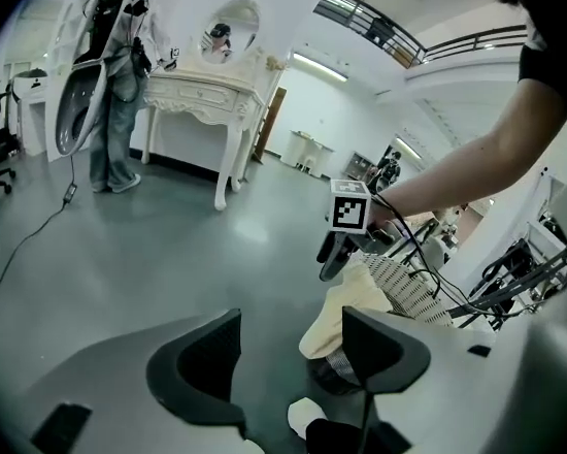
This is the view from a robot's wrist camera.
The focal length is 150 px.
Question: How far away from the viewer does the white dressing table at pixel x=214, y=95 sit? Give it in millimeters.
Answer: 673 millimeters

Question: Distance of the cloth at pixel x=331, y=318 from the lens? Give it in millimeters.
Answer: 305 millimeters

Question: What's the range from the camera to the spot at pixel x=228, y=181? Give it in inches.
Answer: 54.8 inches

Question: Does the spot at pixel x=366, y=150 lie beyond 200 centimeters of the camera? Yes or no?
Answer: yes

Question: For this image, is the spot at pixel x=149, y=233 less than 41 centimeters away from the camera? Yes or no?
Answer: no

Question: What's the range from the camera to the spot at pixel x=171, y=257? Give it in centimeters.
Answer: 61.6 centimeters

